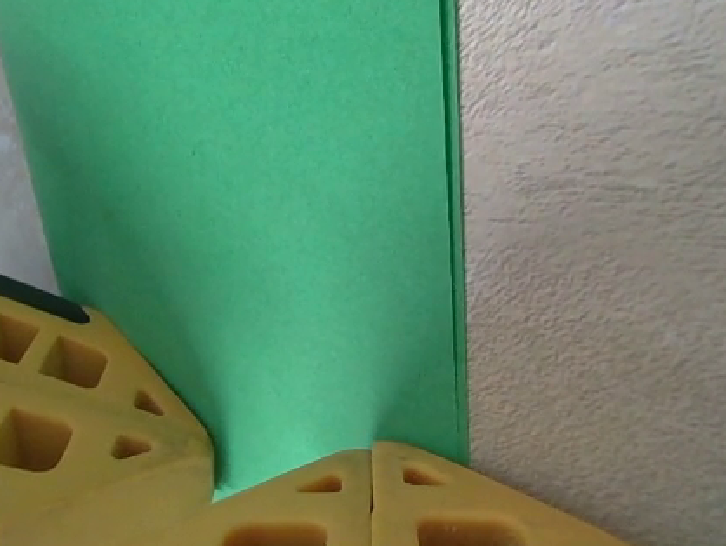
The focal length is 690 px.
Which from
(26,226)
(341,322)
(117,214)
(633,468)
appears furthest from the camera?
(26,226)

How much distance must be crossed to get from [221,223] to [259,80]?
24 mm

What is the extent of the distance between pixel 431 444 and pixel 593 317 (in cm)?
3.0

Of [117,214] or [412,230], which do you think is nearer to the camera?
[412,230]

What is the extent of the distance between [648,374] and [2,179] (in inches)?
5.39

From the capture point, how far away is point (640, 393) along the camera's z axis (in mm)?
67

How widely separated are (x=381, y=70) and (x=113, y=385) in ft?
0.25

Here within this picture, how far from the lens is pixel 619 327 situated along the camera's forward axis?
6.6 cm

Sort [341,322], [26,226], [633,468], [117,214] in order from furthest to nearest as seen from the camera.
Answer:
[26,226] > [117,214] > [341,322] > [633,468]

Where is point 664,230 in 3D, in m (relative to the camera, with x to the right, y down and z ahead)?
(0.027, -0.004, 0.060)

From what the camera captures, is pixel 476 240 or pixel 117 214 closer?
pixel 476 240

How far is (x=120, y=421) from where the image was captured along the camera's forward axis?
112 millimetres

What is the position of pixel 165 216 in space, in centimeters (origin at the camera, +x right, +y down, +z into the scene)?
(-3.2, -0.9, 11.0)

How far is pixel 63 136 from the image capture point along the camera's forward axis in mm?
124

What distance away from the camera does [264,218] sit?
3.72 inches

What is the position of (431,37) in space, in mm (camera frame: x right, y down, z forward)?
(7, -24, 69)

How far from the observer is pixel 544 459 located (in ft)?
0.25

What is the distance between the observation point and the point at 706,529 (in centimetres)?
6.7

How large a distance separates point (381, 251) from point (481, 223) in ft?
0.05

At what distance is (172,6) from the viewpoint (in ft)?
0.30

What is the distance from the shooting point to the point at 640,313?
6.4cm
